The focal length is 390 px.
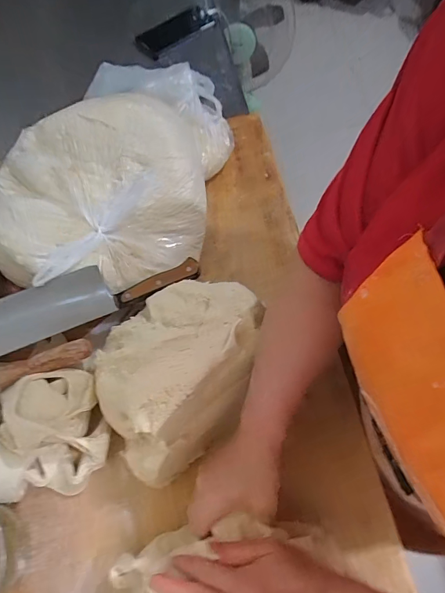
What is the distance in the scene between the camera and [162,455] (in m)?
0.419

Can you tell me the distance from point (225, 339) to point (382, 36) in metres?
1.573

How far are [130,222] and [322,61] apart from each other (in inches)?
50.51

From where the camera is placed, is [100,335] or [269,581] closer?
[269,581]

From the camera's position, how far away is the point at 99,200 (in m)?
0.541

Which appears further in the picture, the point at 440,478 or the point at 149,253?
the point at 149,253

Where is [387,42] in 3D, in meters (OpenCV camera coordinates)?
(0.607, -0.935, 1.541)

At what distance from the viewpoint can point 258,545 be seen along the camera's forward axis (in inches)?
13.88

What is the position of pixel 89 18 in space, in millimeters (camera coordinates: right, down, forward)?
(-354, -730, 1059)

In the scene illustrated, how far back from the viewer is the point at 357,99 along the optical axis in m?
1.658

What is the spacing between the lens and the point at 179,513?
1.495 feet

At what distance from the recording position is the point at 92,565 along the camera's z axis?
1.416 feet

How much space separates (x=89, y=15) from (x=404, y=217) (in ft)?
3.714

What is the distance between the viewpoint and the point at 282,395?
0.398 meters

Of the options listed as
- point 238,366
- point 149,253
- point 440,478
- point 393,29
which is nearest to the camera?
point 440,478

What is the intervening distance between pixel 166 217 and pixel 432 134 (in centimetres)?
37.8

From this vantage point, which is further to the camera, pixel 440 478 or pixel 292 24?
pixel 292 24

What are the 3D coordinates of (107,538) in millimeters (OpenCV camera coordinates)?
(-142, 297, 444)

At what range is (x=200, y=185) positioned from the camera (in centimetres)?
58.2

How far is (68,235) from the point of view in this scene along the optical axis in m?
0.531

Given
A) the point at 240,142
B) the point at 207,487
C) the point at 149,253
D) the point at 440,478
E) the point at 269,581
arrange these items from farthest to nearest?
the point at 240,142 > the point at 149,253 > the point at 207,487 > the point at 269,581 > the point at 440,478

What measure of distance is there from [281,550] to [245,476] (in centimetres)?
7.3

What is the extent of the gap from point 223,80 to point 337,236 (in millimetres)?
555
